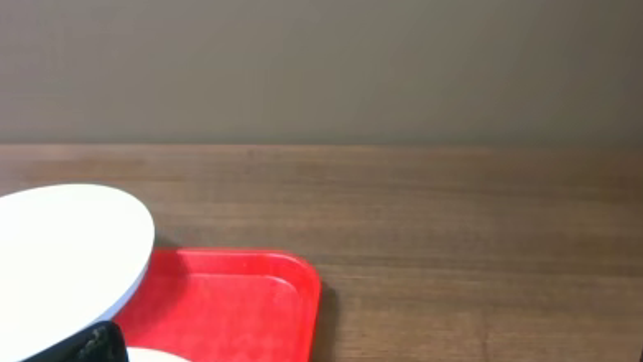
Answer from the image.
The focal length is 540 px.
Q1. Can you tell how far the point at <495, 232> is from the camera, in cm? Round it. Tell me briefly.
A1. It's roughly 45 cm from the lens.

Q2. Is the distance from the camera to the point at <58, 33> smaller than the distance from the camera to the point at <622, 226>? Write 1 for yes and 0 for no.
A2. 0

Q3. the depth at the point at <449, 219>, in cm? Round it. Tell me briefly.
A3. Close to 47 cm.

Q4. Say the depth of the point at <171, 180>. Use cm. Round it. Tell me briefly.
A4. Roughly 57 cm from the viewpoint.

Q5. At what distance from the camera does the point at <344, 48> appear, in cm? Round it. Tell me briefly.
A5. It's about 58 cm away.

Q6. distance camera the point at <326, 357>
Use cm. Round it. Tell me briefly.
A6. Somewhere near 34 cm.

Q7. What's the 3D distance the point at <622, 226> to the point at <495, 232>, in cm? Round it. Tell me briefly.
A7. They're about 12 cm apart.

